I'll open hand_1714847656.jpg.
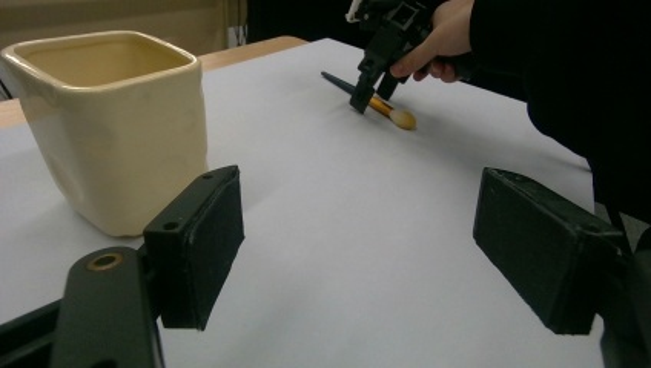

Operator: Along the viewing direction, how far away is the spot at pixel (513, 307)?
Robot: About 23.4 cm
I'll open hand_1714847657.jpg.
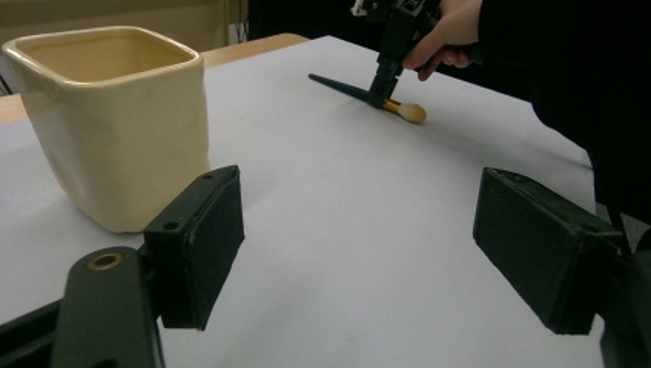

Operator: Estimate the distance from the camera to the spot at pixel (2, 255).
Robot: About 20.5 cm
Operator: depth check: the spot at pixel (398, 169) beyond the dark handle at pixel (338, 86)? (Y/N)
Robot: N
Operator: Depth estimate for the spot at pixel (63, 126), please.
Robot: About 17.5 cm
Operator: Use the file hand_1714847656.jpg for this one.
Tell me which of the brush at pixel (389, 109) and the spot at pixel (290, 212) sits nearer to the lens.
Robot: The spot at pixel (290, 212)
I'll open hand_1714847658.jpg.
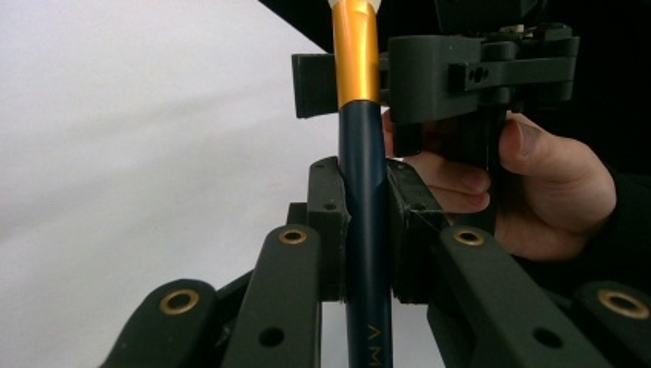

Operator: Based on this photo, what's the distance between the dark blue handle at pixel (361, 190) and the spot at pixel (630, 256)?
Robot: About 20.0 cm
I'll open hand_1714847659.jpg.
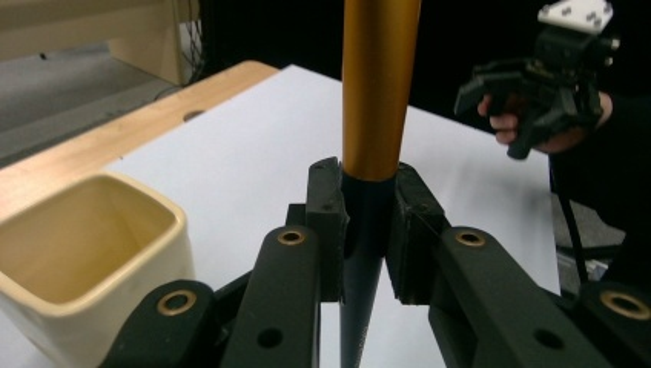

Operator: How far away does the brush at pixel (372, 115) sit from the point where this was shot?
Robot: About 7.5 cm
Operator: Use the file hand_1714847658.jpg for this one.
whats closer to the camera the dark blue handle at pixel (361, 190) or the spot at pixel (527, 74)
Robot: The dark blue handle at pixel (361, 190)
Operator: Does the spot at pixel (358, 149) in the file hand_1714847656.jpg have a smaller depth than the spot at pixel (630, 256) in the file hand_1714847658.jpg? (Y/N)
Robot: N
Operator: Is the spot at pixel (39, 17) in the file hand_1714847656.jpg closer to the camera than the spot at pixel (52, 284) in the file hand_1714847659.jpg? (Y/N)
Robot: N
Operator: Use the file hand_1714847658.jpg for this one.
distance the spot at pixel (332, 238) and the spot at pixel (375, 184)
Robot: About 2.2 cm
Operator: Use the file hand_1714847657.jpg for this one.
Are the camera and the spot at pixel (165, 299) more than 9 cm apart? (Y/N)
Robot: N
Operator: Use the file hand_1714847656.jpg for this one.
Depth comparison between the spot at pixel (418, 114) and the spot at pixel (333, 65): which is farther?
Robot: The spot at pixel (333, 65)
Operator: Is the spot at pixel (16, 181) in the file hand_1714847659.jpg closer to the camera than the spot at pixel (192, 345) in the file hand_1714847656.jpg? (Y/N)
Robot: N
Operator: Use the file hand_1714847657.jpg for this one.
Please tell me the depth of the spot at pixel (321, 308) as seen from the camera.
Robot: About 21.0 cm
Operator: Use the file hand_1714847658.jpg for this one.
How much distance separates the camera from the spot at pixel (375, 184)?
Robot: About 9.0 cm
